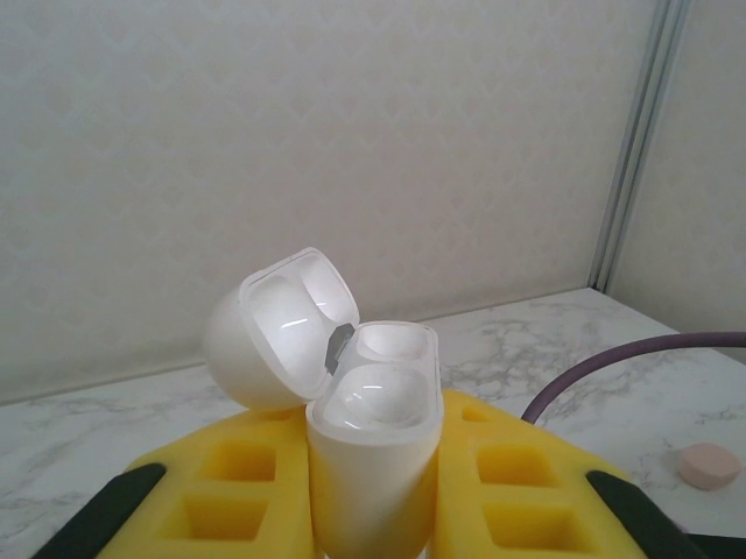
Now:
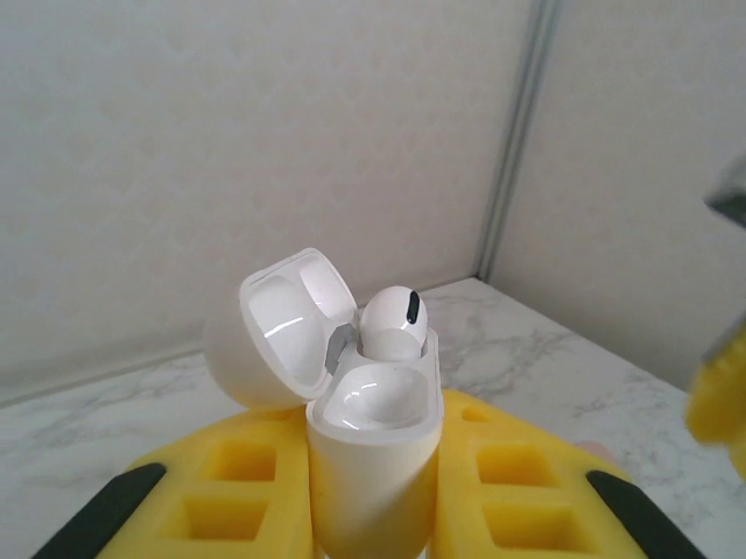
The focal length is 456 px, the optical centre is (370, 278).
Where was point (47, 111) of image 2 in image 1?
[232, 138]
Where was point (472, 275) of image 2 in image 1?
[588, 285]
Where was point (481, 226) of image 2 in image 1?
[599, 236]
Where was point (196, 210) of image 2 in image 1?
[334, 216]
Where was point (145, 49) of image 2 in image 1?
[303, 86]
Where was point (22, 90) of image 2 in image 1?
[218, 124]
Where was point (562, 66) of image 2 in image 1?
[688, 71]
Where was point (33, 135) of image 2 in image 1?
[222, 157]
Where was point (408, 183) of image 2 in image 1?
[522, 193]
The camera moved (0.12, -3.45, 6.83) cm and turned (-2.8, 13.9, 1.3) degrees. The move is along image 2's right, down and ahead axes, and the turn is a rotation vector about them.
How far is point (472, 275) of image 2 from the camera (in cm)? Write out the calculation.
Match in image 1: (588, 285)
Lens distortion: small
Without the rotation = (588, 285) rotated by (2.8, -13.9, -1.3) degrees = (464, 260)
Disparity in y = 260 - 275 = -15 px
Pixels from centre = 260 - 278 = -18 px
Depth = (focal length · move down - pixels from centre · move ahead) / disparity = (456 · (-3.45) - (-18) · 6.83) / (-15) = (-1573.2 - (-122.94)) / (-15) = -1450.26 / (-15) = 96.7 cm
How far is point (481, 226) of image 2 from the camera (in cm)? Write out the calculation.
Match in image 1: (599, 236)
Lens distortion: small
Without the rotation = (599, 236) rotated by (2.8, -13.9, -1.3) degrees = (473, 214)
Disparity in y = 214 - 226 = -12 px
Pixels from centre = 214 - 278 = -64 px
Depth = (focal length · move down - pixels from centre · move ahead) / disparity = (456 · (-3.45) - (-64) · 6.83) / (-12) = (-1573.2 - (-437.12)) / (-12) = -1136.08 / (-12) = 94.7 cm
